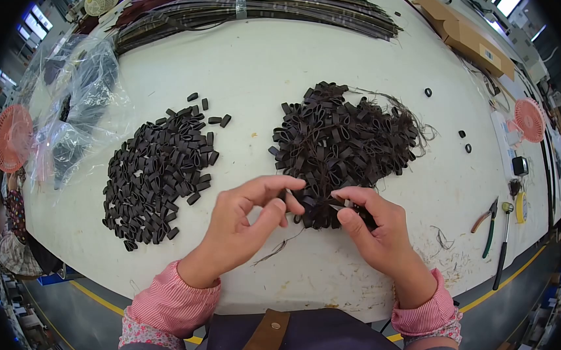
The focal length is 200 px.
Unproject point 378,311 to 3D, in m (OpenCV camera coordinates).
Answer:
(0.160, 0.224, 0.245)

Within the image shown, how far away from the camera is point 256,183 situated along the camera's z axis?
0.639 ft

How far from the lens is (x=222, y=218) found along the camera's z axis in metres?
0.18

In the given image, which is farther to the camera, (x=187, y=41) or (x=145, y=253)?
(x=187, y=41)

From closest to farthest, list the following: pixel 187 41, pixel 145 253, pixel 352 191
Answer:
pixel 352 191
pixel 145 253
pixel 187 41

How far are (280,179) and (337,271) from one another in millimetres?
173

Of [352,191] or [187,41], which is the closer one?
[352,191]

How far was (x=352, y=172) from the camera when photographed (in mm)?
279

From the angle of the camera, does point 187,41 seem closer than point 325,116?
No

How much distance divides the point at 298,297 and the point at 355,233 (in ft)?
0.46

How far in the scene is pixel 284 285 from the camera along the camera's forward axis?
261 millimetres

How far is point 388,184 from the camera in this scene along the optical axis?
29.5cm

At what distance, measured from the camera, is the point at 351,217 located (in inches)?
8.13

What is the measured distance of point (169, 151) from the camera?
0.997 ft

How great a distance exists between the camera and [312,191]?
0.884ft

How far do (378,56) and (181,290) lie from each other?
555 millimetres

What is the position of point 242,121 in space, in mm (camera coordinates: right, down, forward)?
(-63, -90, 323)

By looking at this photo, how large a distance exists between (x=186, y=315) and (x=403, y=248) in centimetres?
27.2

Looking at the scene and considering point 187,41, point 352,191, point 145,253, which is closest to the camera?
point 352,191

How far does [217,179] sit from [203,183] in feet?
0.08

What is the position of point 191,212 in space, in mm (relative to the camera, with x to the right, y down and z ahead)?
(-138, 57, 287)

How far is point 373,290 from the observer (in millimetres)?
255

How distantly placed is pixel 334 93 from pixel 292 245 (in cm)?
25.7
